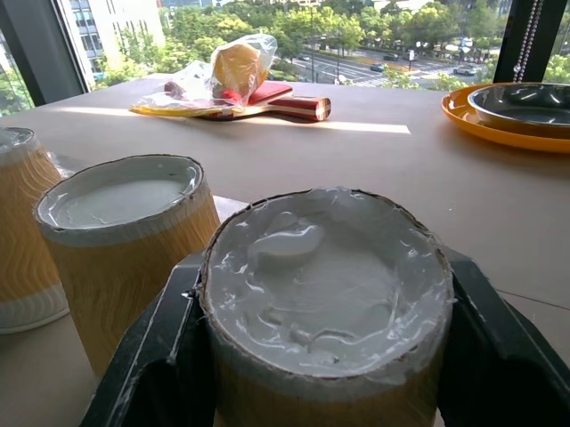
Which one is deeper in the image, the spot at 368,297 or the spot at 172,244?

spot at 172,244

Which one is deeper in the image, the spot at 463,318 or the spot at 82,330?

spot at 82,330

Which one is deeper in the image, the spot at 481,137 or the spot at 335,313?

spot at 481,137

depth from camera for the spot at 297,315
I need it in cm.

6.8

